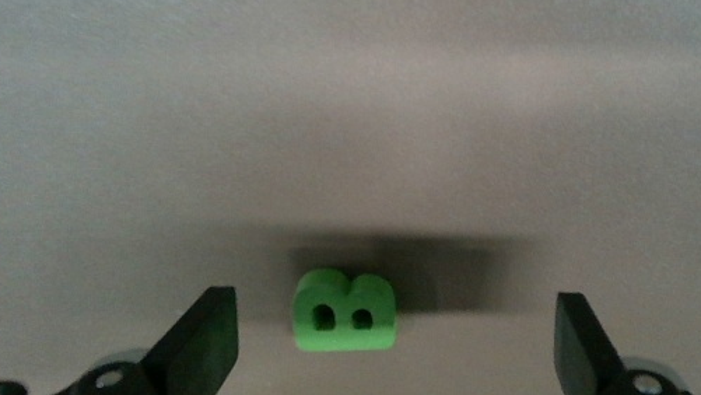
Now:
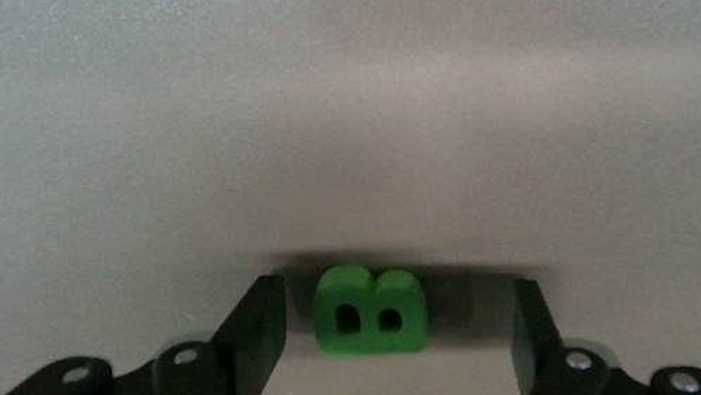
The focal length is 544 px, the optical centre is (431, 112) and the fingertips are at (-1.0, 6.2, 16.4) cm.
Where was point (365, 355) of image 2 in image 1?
[339, 349]
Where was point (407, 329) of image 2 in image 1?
[378, 328]
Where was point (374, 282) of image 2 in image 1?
[349, 284]
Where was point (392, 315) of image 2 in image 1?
[365, 315]
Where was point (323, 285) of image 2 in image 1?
[302, 286]
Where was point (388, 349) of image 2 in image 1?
[360, 345]
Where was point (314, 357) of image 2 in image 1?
[290, 350]
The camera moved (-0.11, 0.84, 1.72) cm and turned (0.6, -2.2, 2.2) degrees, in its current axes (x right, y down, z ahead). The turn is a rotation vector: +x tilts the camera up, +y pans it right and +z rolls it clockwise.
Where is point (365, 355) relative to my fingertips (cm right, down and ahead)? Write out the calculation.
In image 1: (339, 349)
Lens distortion: small
With the camera's turn undone = (339, 349) rotated by (-0.6, 2.2, -2.2) degrees = (369, 357)
Parallax in x = 369 − 365 = 4 px, too small to triangulate
Depth by eye ≈ 14.9 cm
Right of the camera = (x − centre x) × depth ÷ focal length = (365 − 431) × 14.9 ÷ 544 = -1.8 cm
Down from the camera = (y − centre y) × depth ÷ focal length = (355 − 112) × 14.9 ÷ 544 = 6.7 cm
From the fingertips = (right, down, depth) − fingertips = (-1.8, 6.7, 14.9) − (-1.0, 6.2, 16.4) = (-0.8, 0.5, -1.5) cm
Between the fingers? yes
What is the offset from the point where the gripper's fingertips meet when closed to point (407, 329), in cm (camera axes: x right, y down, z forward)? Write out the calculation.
In image 1: (378, 328)
Lens distortion: small
With the camera's turn undone = (378, 328) rotated by (-0.6, 2.2, -2.2) degrees = (407, 336)
Parallax in y = 336 − 329 = 7 px, too small to triangulate
Depth by eye ≈ 14.6 cm
Right of the camera = (x − centre x) × depth ÷ focal length = (407 − 431) × 14.6 ÷ 544 = -0.6 cm
Down from the camera = (y − centre y) × depth ÷ focal length = (329 − 112) × 14.6 ÷ 544 = 5.8 cm
From the fingertips = (right, down, depth) − fingertips = (-0.6, 5.8, 14.6) − (-1.0, 6.2, 16.4) = (0.4, -0.4, -1.8) cm
Between the fingers? yes
